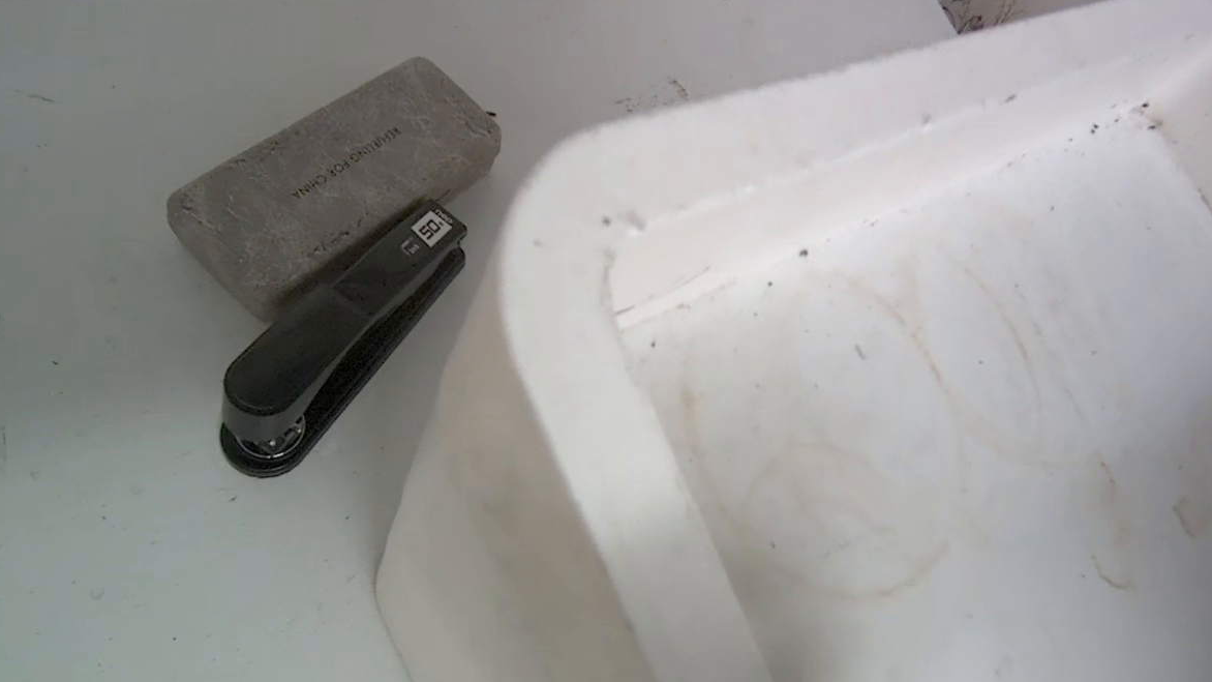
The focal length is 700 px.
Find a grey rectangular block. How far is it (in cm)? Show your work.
Pixel: (284, 211)
Edges: (206, 267), (463, 92)
Span in the image = sqrt((463 - 206)**2 + (267 - 92)**2) = 311 px
True span ~ 16.0 cm
Depth = focal length * true span / span in the image = 700 * 16.0 / 311 = 36.0 cm
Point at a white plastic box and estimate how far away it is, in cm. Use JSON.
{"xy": [939, 435], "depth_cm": 15.1}
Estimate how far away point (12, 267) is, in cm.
30.9
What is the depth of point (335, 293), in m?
0.31
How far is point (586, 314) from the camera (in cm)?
9.4
